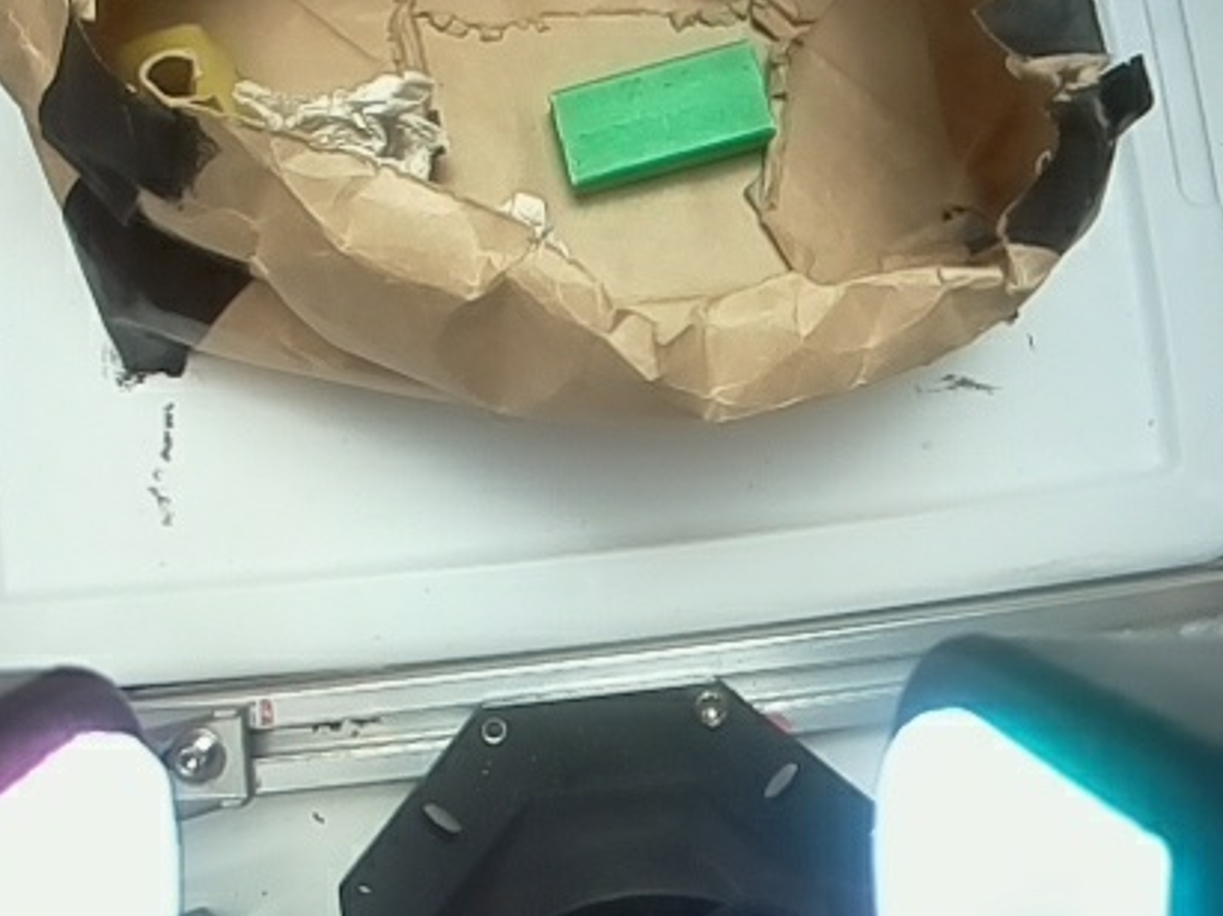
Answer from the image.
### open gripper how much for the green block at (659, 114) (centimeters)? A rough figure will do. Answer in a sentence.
To fit around the green block at (659, 114), the fingers should spread 3 centimeters.

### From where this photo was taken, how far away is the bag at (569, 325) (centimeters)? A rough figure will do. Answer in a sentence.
The camera sees the bag at (569, 325) at a depth of 18 centimeters.

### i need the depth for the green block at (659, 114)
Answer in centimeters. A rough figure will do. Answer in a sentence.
Measured from the camera, the green block at (659, 114) is 29 centimeters away.

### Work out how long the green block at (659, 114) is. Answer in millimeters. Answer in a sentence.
At its longest, the green block at (659, 114) measures roughly 62 millimeters.

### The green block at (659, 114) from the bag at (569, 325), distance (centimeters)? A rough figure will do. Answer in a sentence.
The bag at (569, 325) lies at a distance from the green block at (659, 114) of about 13 centimeters.

